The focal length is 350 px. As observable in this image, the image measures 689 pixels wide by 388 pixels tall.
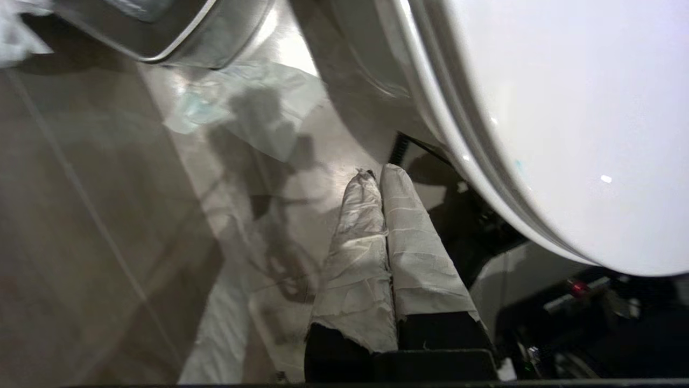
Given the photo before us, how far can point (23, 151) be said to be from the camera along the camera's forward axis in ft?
0.974

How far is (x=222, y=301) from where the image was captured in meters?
0.372

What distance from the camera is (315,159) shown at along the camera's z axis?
2.082ft

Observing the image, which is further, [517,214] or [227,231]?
[227,231]

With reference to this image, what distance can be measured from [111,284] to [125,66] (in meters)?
0.351

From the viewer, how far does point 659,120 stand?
0.228m

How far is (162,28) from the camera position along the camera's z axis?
0.980ft

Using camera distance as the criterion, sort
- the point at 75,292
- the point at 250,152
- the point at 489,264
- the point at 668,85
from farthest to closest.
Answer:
the point at 250,152 → the point at 489,264 → the point at 75,292 → the point at 668,85

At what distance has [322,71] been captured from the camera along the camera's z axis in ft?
1.936

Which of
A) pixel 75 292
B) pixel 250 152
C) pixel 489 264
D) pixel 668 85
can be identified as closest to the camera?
pixel 668 85

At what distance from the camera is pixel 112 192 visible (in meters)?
0.401

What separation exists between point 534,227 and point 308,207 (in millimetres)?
460

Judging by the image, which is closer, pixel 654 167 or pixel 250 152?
pixel 654 167

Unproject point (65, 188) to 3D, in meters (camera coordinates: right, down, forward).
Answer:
(-0.264, -0.010, 0.331)

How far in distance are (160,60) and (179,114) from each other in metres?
0.289

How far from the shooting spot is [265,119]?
1.958ft

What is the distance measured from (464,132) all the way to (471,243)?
0.341 m

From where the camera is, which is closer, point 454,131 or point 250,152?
point 454,131

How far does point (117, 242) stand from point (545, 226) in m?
0.414

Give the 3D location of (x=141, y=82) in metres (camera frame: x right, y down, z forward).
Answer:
(-0.322, -0.187, 0.556)

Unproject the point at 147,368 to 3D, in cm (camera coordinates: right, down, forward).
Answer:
(-20.7, 17.9, 36.7)

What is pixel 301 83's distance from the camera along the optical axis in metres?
0.589

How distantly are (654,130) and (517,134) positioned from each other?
10.5 centimetres
